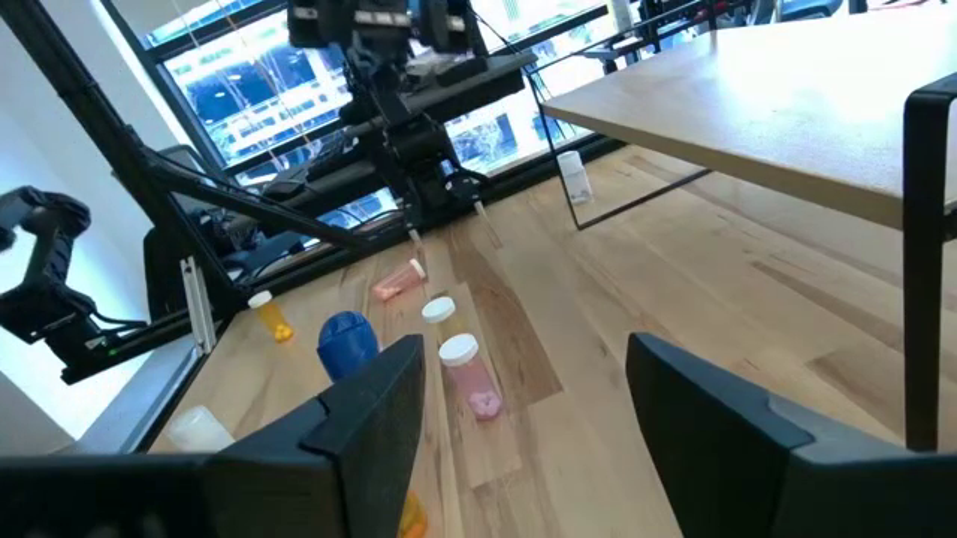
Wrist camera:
Along the gripper's pointing direction, how far is the fingertip plane from the pink bottle near (459, 348)?
=> about 19 cm
Which direction, left or right, aligns the end effector with the pink bottle near (459, 348)?
=> left
